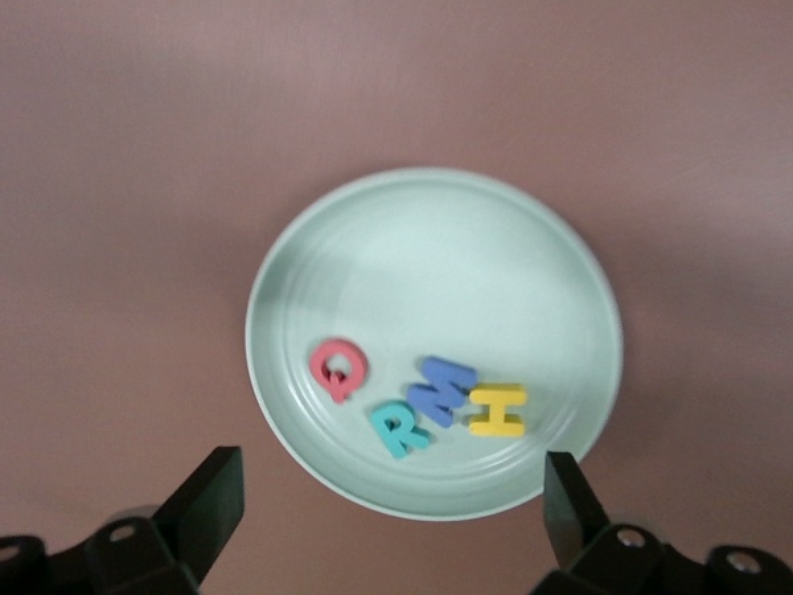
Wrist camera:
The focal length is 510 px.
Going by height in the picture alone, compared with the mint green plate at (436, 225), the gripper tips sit lower.
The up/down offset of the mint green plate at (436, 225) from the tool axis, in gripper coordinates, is 83 mm up.
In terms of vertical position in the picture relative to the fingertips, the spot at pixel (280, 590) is further down.
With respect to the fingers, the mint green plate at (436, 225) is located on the right.
